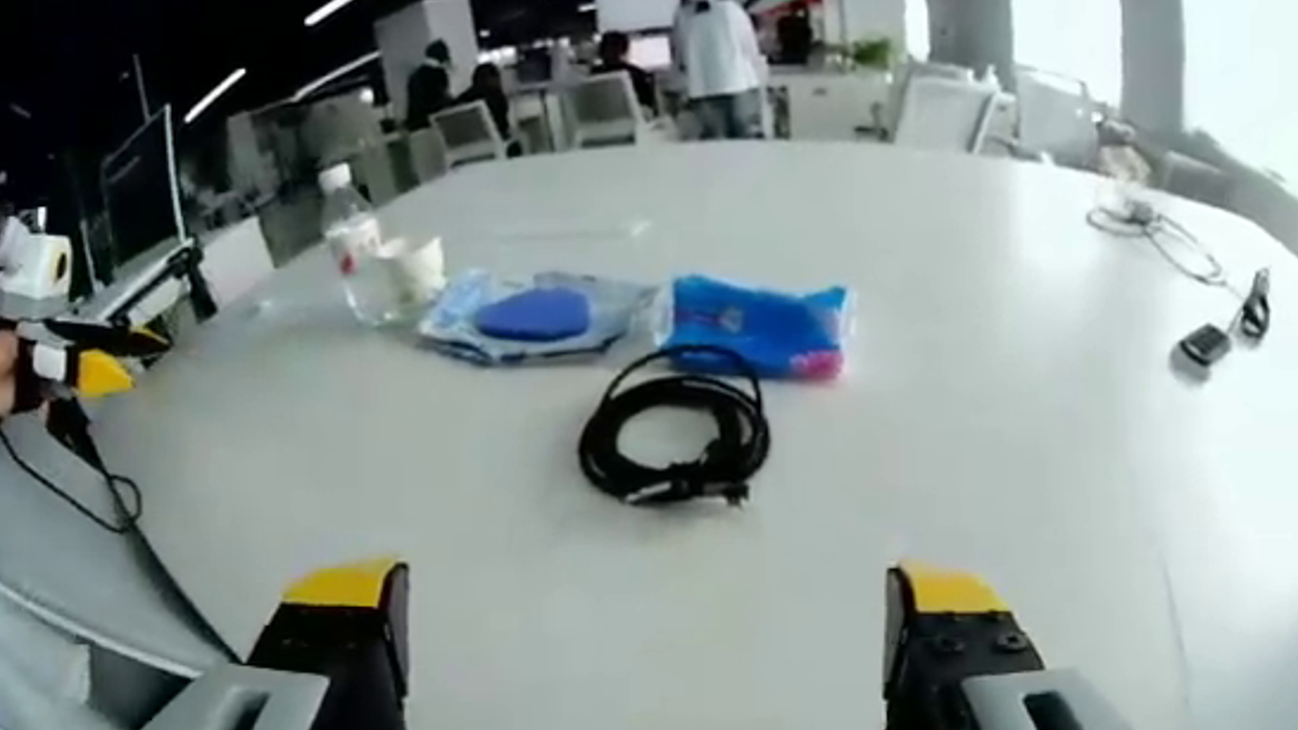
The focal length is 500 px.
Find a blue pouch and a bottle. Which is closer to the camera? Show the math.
Blue pouch: at (790, 334), depth: about 35.4 cm
Bottle: at (353, 231), depth: about 44.7 cm
Compare the depths: 35.4 < 44.7
Answer: blue pouch
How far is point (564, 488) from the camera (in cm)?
27.8
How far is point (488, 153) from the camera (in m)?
3.029
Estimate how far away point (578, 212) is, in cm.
72.2
